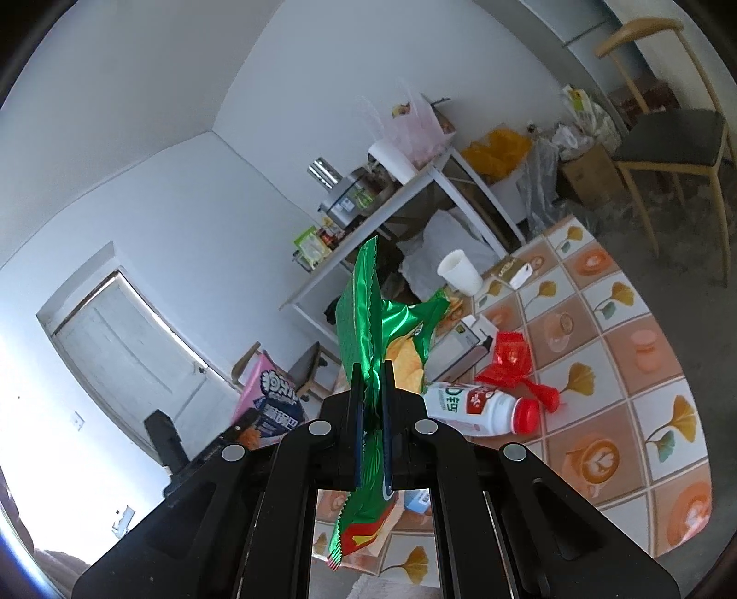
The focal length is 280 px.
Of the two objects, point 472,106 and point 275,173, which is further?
point 275,173

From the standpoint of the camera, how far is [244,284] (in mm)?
2138

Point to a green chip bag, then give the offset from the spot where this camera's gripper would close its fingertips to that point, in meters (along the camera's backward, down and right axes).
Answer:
(364, 318), offset (0.008, -0.032, -0.005)

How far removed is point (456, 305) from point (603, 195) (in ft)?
3.954

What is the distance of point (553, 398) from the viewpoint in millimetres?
266

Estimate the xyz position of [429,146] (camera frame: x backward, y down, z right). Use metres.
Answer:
(-0.882, -0.566, 0.198)

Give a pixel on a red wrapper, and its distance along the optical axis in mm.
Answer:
[509, 360], 368 mm

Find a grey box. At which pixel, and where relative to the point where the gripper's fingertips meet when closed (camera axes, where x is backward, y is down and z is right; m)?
[465,341], offset (-0.340, 0.021, 0.158)

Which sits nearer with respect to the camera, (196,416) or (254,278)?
(196,416)

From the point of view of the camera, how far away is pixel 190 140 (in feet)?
7.058

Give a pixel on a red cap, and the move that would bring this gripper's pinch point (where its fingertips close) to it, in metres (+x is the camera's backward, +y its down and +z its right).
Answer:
(526, 416), offset (-0.136, 0.082, 0.166)

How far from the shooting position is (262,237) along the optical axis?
7.875 feet

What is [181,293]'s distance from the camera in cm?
176.8

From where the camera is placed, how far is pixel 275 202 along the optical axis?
2643mm

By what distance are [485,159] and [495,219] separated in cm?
39.0

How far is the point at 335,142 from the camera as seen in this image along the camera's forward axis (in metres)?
2.147

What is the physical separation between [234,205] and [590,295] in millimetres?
2700

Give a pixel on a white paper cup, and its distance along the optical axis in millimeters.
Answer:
(461, 272), 575 millimeters

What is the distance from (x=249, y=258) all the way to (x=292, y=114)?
135.5cm

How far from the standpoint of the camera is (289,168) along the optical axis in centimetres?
244.5

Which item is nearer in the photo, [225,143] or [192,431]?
[192,431]

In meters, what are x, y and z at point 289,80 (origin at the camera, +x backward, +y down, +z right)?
(-1.827, -1.970, -0.717)
